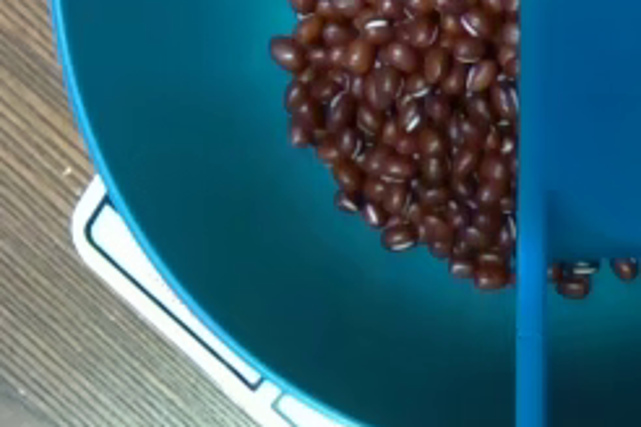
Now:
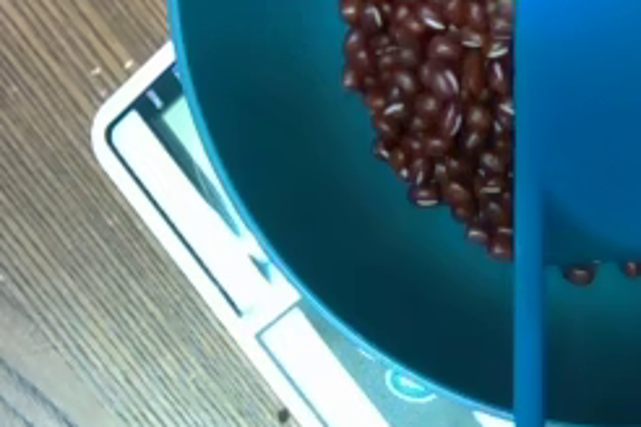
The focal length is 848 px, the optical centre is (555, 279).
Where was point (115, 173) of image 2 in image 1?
[103, 269]
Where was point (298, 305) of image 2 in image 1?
hidden
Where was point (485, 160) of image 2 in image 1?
[460, 190]
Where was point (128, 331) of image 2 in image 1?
[153, 422]
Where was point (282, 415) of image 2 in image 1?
out of view
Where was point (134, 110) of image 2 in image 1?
[107, 204]
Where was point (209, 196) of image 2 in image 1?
hidden
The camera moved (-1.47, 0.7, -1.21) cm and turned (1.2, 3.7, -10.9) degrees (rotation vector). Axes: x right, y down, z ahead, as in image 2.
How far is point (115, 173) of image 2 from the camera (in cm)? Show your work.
Match in image 1: (103, 269)
Lens distortion: small
Corrected for the turn = (103, 269) rotated by (-1.2, -3.7, 10.9) degrees = (40, 193)
Parallax in x = 40 - 115 = -75 px
Pixels from centre = 40 - 555 = -515 px
Depth = (focal length · move right - pixels from centre · move ahead) / parallax = (848 · (-1.47) - (-515) · (-1.21)) / (-75) = (-1246.56 - 623.15) / (-75) = -1869.71 / (-75) = 24.9 cm
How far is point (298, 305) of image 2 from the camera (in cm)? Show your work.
Match in image 1: hidden, so can't triangulate
Depth ≈ 24.4 cm
